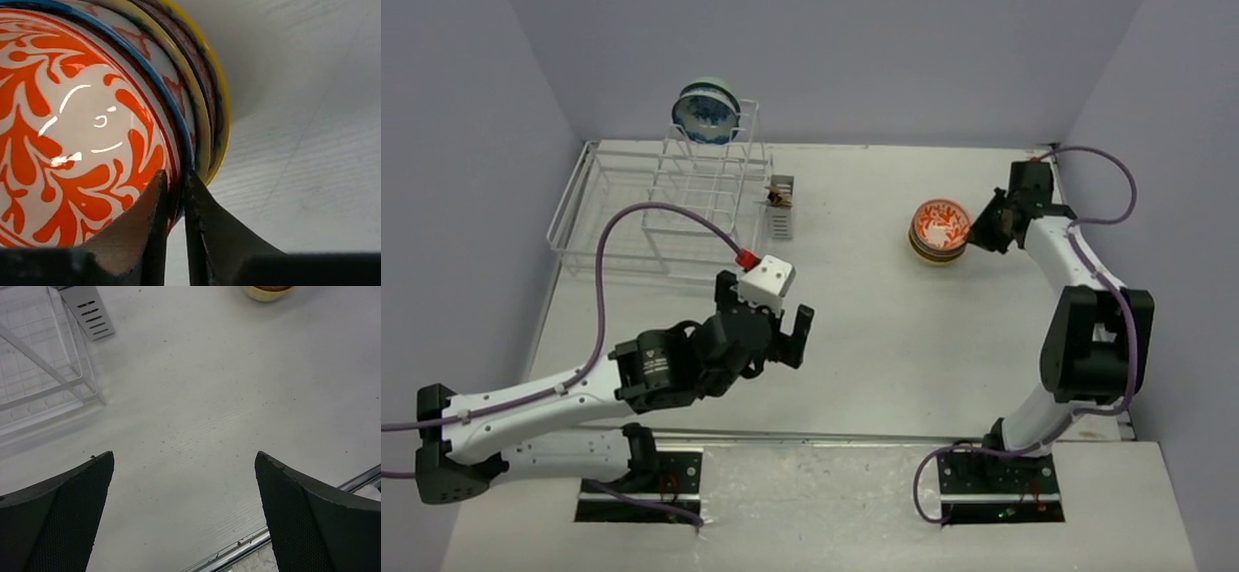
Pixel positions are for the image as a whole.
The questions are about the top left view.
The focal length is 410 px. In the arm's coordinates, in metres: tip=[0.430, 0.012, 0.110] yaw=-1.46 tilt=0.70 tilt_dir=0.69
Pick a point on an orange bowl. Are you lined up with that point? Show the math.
Orange bowl: at (48, 125)
Going straight down, the gripper lands at: (177, 170)
Gap right in the picture ≈ -0.076 m
Gap up in the picture ≈ 0.000 m
Picture right, in the arm's axes = (cos(yaw), sin(yaw)) = (cos(-1.46), sin(-1.46)) = (0.111, -0.994)
Picture up, in the arm's axes = (-sin(yaw), cos(yaw)) = (0.994, 0.111)
Move = gap right × picture right + gap up × picture up = -0.076 × (0.111, -0.994) + 0.000 × (0.994, 0.111) = (-0.008, 0.076) m
Target = tip + move = (0.430, 0.012) + (-0.008, 0.076) = (0.422, 0.088) m
Distance to move = √((-0.008)² + 0.076²) = 0.076 m
Lined up (within 0.02 m)? 0.076 ≥ 0.02, so no
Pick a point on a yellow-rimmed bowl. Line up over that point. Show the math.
Yellow-rimmed bowl: at (221, 103)
Going straight down, the gripper lands at: (177, 170)
Gap right in the picture ≈ 0.002 m
Gap up in the picture ≈ 0.014 m
Picture right, in the arm's axes = (cos(yaw), sin(yaw)) = (cos(-1.46), sin(-1.46)) = (0.111, -0.994)
Picture up, in the arm's axes = (-sin(yaw), cos(yaw)) = (0.994, 0.111)
Move = gap right × picture right + gap up × picture up = 0.002 × (0.111, -0.994) + 0.014 × (0.994, 0.111) = (0.014, 0.000) m
Target = tip + move = (0.430, 0.012) + (0.014, 0.000) = (0.444, 0.012) m
Distance to move = √(0.014² + 0.000²) = 0.014 m
Lined up before moving (within 0.02 m)? 0.014 < 0.02, so yes
